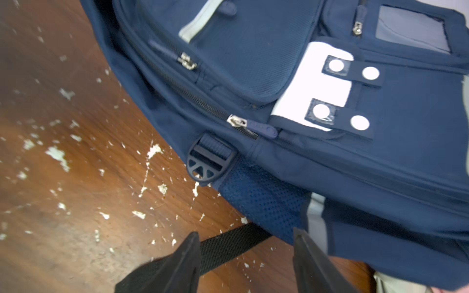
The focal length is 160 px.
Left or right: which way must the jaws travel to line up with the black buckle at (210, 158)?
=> Easy: left.
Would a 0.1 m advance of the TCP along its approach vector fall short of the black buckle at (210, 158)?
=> no
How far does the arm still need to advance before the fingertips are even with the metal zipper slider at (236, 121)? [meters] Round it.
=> 0.08 m forward.
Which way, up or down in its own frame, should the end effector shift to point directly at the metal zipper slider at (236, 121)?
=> It's up in the gripper's frame.
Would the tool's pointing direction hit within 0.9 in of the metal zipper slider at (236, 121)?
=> no
